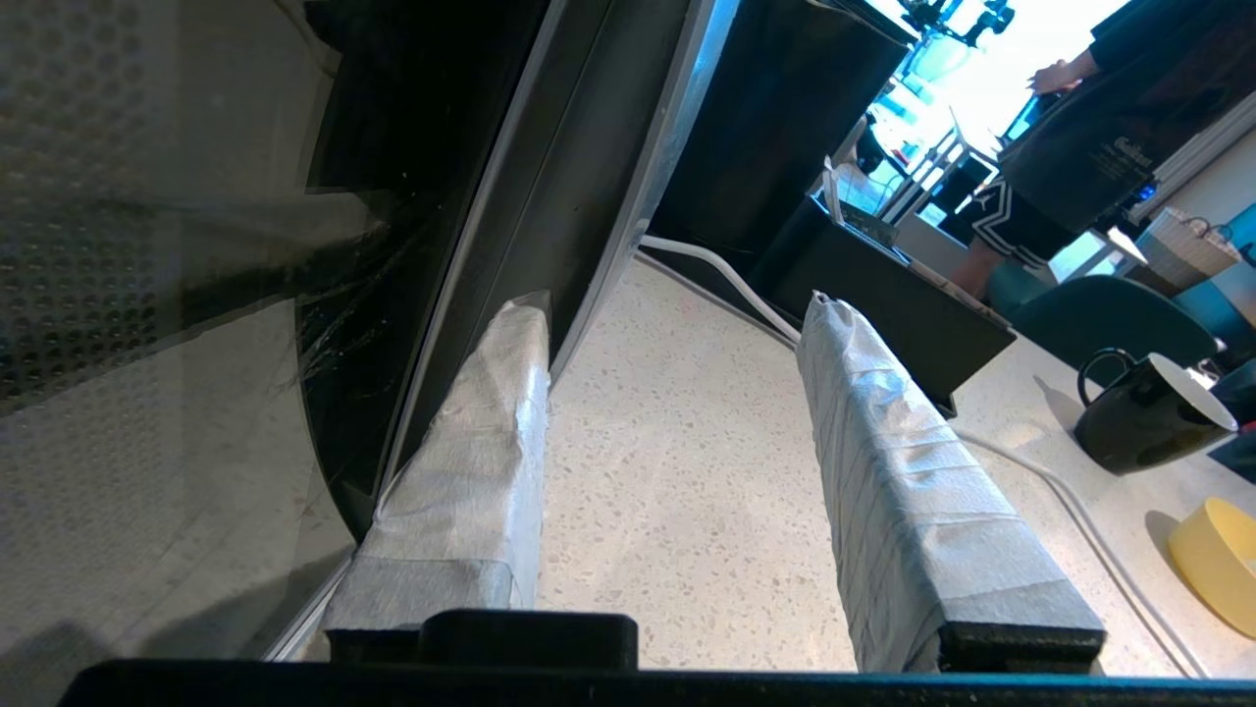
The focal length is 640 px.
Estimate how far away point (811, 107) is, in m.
0.425
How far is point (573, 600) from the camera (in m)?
0.268
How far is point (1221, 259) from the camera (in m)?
2.402
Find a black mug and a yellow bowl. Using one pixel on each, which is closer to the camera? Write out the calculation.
Black mug: at (1147, 412), depth: about 56.1 cm
Yellow bowl: at (1218, 559), depth: about 50.0 cm
Comparison: 50.0 < 56.1
Closer: yellow bowl
